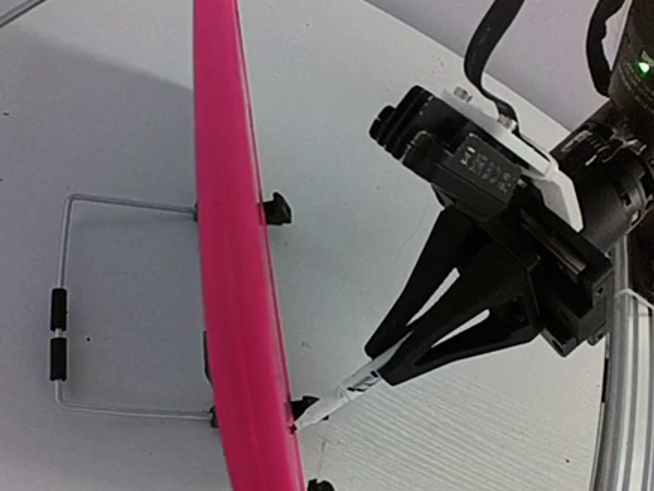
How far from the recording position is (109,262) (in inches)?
13.19

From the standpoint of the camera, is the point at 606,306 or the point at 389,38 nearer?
the point at 606,306

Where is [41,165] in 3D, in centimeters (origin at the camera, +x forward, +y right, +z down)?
(35.3, -22.3, -6.3)

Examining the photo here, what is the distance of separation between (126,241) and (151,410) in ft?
0.409

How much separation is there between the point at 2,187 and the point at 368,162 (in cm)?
32.5

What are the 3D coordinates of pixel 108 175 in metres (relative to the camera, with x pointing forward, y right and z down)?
(0.371, -0.170, -0.054)

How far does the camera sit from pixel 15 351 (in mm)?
278

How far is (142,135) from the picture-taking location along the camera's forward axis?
40.3cm

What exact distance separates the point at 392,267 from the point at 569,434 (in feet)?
0.730

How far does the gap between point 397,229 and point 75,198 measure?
27.0 cm

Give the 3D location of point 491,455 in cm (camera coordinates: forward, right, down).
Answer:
(36.3, 13.0, 16.4)

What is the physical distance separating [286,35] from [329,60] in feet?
0.195

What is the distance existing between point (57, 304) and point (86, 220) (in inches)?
2.92

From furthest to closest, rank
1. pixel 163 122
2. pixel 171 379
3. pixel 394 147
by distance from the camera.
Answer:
1. pixel 163 122
2. pixel 171 379
3. pixel 394 147

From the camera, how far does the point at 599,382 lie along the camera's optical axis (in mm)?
445

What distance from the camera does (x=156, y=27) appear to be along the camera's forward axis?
48.4 centimetres

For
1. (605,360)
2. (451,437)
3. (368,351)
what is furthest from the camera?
(605,360)

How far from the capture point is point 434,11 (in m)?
0.661

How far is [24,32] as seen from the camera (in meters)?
0.418

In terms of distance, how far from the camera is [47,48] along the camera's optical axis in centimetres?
41.7

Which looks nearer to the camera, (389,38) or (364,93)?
(364,93)

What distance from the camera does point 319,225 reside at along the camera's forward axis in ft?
1.380

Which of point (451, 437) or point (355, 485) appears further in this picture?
point (451, 437)
